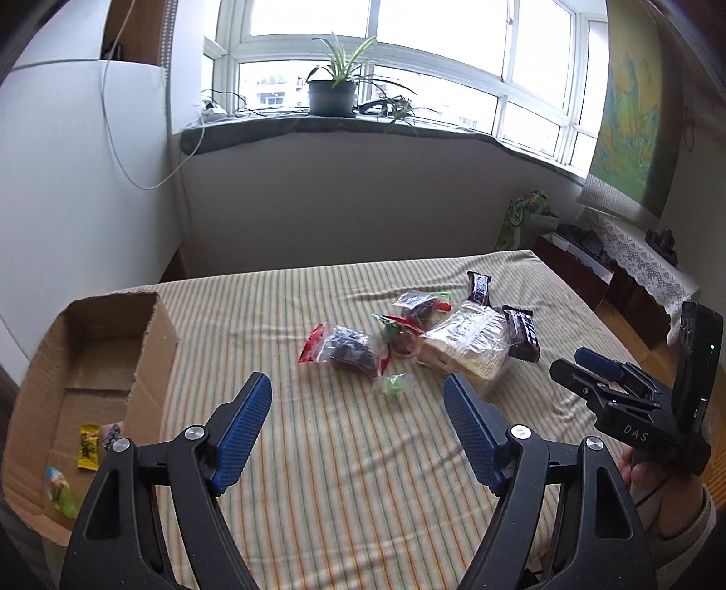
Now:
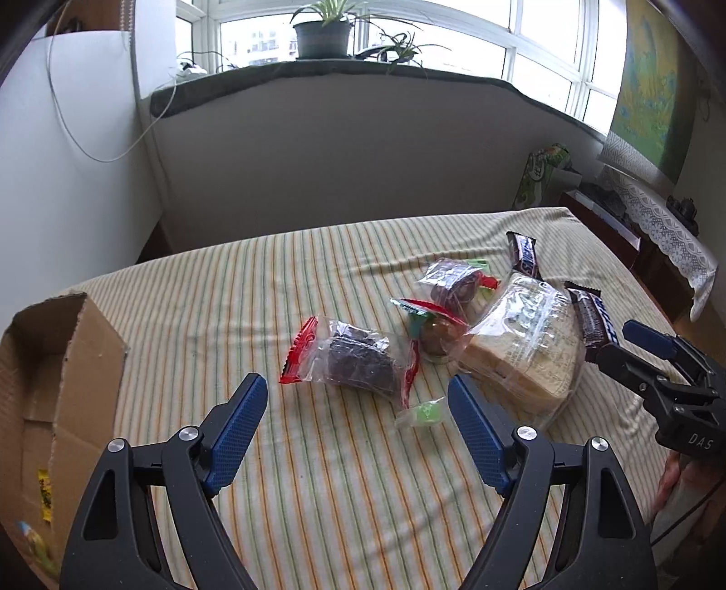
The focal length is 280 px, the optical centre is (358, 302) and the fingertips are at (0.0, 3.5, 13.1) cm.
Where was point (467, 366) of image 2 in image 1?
[423, 359]
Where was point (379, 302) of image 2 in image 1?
[365, 318]
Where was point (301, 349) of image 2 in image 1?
[313, 342]
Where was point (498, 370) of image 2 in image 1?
[441, 358]
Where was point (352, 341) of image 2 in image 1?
[347, 336]
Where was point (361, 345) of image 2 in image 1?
[352, 339]
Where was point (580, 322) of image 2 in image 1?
[509, 332]
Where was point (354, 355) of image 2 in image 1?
[347, 344]
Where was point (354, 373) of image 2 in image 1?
[347, 355]
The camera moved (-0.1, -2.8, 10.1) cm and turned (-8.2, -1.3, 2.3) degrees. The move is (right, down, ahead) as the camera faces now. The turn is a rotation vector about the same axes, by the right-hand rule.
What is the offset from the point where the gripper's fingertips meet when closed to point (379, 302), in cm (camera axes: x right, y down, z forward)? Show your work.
Match in image 1: (365, 318)
Lens distortion: small
Corrected for the turn = (365, 318) rotated by (8.2, 1.3, -2.3) degrees = (371, 277)
Shift in y = 277 − 302 = -25 px
Pixels from centre = 277 − 302 = -25 px
Depth = (focal length × move down − pixels from centre × move ahead) / shift = (280 × (-2.8) − (-25) × 10.1) / (-25) = (-784 − (-252.5)) / (-25) = -531.5 / (-25) = 21.3 cm
Right of the camera = (x − centre x) × depth / focal length = (379 − 358) × 21.3 / 280 = 1.6 cm
Down from the camera = (y − centre y) × depth / focal length = (302 − 302) × 21.3 / 280 = 0.0 cm
From the fingertips = (right, down, depth) − fingertips = (1.6, 0.0, 21.3) − (0.0, 3.5, 13.1) = (1.6, -3.5, 8.2) cm
Between the fingers? no
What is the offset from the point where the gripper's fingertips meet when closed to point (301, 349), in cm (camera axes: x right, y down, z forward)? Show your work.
Match in image 1: (313, 342)
Lens distortion: small
Corrected for the turn = (313, 342) rotated by (8.2, 1.3, -2.3) degrees = (321, 303)
Shift in y = 303 − 349 = -46 px
Pixels from centre = 303 − 302 = 1 px
Depth = (focal length × move down − pixels from centre × move ahead) / shift = (280 × (-2.8) − 1 × 10.1) / (-46) = (-784 − 10.1) / (-46) = -794.1 / (-46) = 17.3 cm
Right of the camera = (x − centre x) × depth / focal length = (301 − 358) × 17.3 / 280 = -3.5 cm
Down from the camera = (y − centre y) × depth / focal length = (349 − 302) × 17.3 / 280 = 2.9 cm
From the fingertips = (right, down, depth) − fingertips = (-3.5, 2.9, 17.3) − (0.0, 3.5, 13.1) = (-3.5, -0.6, 4.2) cm
Between the fingers? no
